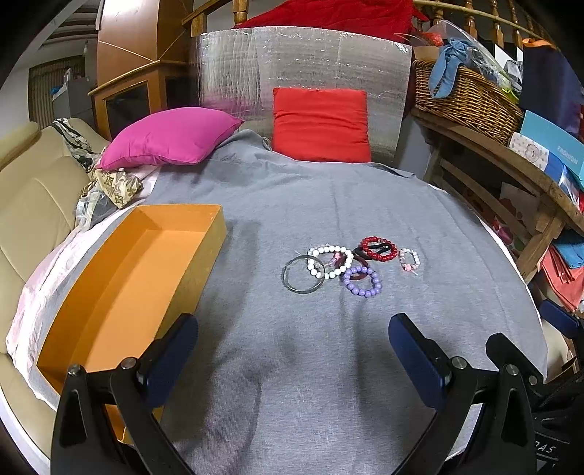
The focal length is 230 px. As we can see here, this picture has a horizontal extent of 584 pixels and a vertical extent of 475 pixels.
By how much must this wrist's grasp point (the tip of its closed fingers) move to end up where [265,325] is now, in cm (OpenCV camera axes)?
(-3.2, 5.7, 13.8)

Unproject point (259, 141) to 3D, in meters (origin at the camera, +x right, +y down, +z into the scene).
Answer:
(-0.111, -0.375, 0.701)

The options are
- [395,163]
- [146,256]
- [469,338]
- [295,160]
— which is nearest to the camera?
[469,338]

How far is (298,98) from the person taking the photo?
0.80 m

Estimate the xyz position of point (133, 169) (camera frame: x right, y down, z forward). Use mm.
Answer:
(-503, -259, 549)

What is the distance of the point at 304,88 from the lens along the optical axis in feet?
2.65

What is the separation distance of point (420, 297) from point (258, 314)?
24.1cm

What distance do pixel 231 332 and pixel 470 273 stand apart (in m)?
0.44

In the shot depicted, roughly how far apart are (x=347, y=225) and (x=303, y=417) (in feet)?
1.11

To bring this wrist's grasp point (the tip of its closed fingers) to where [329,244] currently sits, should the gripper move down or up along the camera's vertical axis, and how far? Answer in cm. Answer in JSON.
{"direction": "up", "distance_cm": 4.6}

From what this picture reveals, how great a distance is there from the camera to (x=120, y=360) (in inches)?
8.06

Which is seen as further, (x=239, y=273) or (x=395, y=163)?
(x=395, y=163)

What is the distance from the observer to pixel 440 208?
0.51 meters

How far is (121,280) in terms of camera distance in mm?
304

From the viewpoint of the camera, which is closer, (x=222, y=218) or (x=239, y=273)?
(x=239, y=273)

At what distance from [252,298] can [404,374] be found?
22.4 cm

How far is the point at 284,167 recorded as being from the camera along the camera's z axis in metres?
0.63

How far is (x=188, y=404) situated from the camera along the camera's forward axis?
187 mm

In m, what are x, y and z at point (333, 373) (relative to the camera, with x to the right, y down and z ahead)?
(0.046, 0.138, 0.222)

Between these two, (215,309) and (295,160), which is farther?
(295,160)

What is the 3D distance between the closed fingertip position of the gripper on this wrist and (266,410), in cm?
15.0

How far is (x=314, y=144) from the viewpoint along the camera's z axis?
79.2cm

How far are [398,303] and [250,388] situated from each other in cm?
22.8

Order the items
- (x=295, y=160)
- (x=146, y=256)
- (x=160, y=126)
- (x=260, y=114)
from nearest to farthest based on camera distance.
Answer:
(x=146, y=256) < (x=160, y=126) < (x=295, y=160) < (x=260, y=114)

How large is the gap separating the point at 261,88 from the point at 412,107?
718 millimetres

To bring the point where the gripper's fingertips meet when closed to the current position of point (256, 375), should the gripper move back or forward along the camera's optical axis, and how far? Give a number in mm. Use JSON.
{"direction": "forward", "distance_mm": 91}

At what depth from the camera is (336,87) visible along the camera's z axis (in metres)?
0.80
